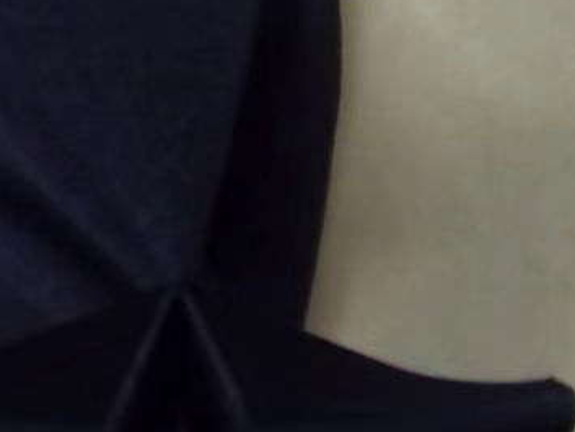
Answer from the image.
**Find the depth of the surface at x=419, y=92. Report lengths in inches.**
8

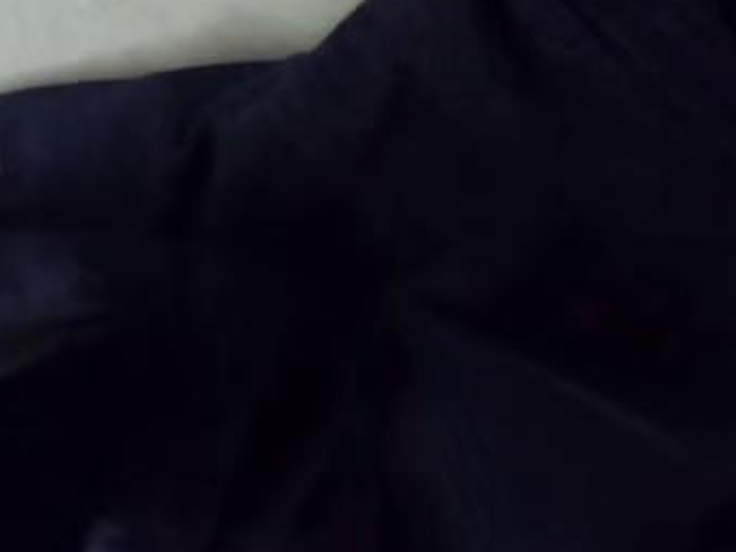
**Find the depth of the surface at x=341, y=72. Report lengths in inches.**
4

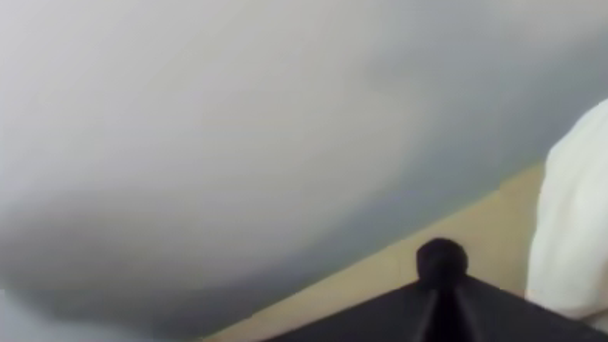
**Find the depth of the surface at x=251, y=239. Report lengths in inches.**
21

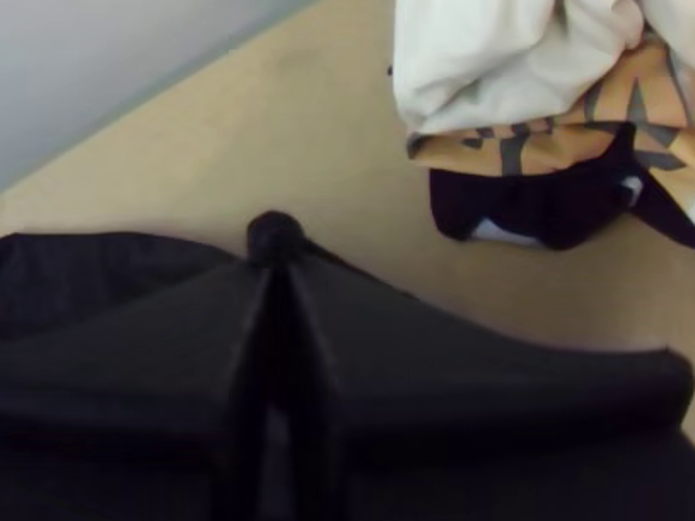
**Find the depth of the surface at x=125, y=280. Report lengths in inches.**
14

